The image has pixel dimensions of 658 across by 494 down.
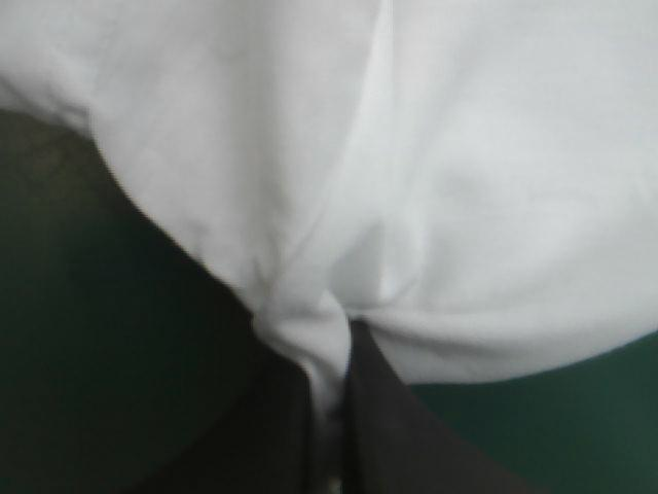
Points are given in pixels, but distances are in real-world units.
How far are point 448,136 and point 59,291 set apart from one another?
88 mm

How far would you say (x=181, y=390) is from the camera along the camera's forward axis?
116 millimetres

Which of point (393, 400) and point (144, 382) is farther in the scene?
point (144, 382)

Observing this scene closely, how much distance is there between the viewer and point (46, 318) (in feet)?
0.351

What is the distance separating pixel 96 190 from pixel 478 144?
0.079 m

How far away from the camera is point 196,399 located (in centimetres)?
11.7

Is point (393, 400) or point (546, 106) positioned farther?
point (546, 106)

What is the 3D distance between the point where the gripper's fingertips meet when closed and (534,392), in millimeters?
49

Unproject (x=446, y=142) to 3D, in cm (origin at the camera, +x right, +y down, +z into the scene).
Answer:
(2.6, -1.7, 11.0)

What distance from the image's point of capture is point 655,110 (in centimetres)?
11.9

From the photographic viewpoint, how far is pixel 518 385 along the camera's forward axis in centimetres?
12.1

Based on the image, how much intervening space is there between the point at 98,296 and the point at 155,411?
3.1cm

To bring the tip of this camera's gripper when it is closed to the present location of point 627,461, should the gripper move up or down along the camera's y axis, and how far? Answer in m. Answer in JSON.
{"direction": "down", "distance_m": 0.030}

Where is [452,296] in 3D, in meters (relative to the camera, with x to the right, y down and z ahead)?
(0.027, 0.016, 0.108)

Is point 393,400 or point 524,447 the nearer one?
point 393,400

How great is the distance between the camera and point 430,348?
0.108m

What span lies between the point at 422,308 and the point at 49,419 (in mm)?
88

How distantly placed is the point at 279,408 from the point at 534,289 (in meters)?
0.063

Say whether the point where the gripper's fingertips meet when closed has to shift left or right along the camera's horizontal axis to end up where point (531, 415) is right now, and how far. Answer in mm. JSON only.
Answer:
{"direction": "right", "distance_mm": 49}

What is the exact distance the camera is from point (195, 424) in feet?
0.393

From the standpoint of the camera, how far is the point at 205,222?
0.325 ft

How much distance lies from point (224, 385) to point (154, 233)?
4.0cm

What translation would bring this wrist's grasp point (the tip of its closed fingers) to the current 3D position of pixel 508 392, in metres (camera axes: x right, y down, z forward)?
(0.042, 0.009, 0.002)

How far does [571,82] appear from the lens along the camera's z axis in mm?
117

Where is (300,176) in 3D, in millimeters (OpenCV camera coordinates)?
(-5, -9, 97)
